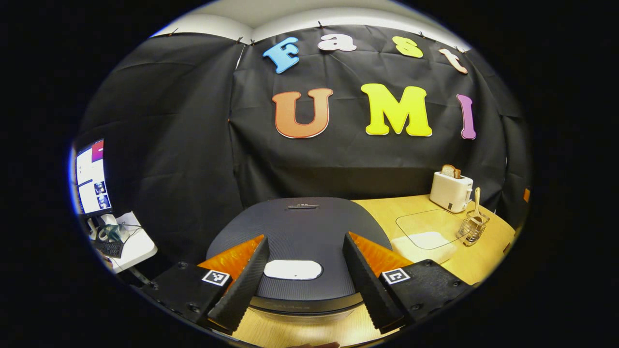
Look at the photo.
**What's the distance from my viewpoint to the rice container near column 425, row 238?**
30.1 centimetres

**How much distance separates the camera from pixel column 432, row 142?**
54.0 centimetres

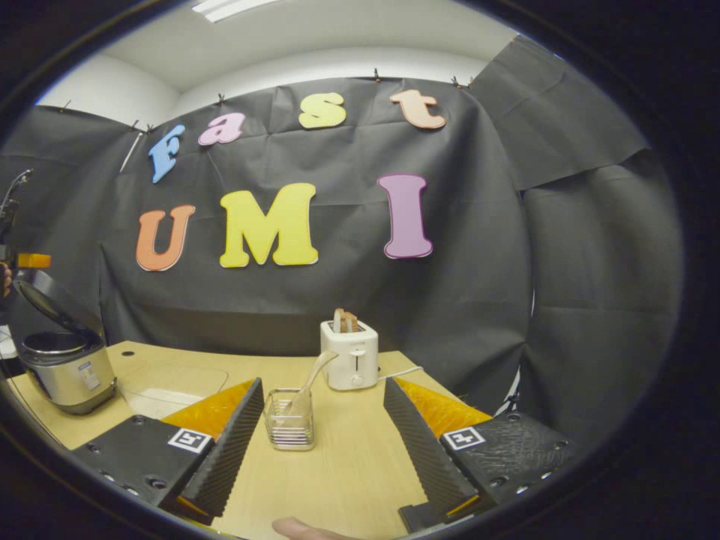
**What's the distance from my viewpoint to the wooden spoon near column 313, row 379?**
37.3 centimetres

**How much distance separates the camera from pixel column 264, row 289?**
76.6 centimetres

